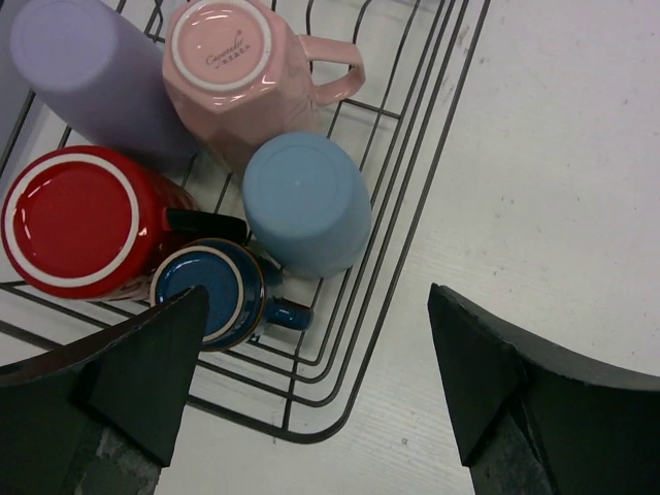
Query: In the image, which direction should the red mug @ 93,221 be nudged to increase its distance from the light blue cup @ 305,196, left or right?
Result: left
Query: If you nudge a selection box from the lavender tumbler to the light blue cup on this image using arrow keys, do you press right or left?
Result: right
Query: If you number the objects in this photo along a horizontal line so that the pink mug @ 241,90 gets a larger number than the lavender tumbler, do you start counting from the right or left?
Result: left
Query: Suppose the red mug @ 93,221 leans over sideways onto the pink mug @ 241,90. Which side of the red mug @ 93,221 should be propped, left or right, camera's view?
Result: right
